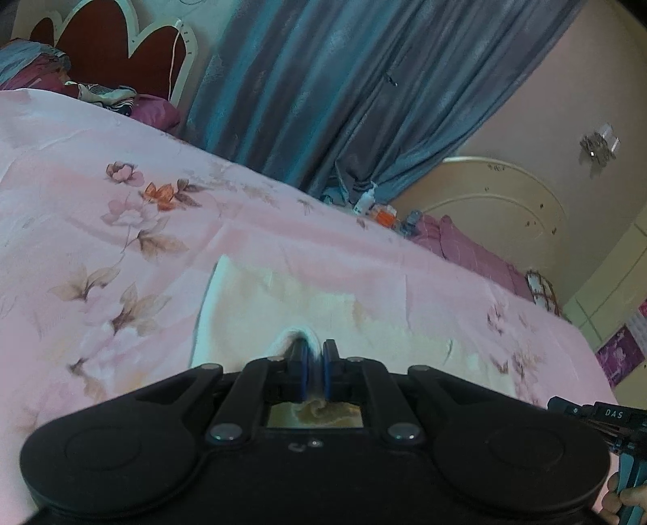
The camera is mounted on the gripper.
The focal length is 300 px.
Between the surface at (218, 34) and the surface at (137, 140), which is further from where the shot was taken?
Of the surface at (137, 140) and the surface at (218, 34), the camera is farther from the surface at (218, 34).

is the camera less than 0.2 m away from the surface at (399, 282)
Nope.

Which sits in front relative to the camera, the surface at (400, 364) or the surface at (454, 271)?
In the depth comparison of the surface at (400, 364) and the surface at (454, 271), the closer one is the surface at (400, 364).

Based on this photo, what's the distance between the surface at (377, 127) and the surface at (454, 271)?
The surface at (377, 127) and the surface at (454, 271) sit about 1.080 m from each other.

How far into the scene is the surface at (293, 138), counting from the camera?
The photo places the surface at (293, 138) at a depth of 1.355 m.

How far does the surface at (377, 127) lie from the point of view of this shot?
The depth of the surface at (377, 127) is 1.325 m.

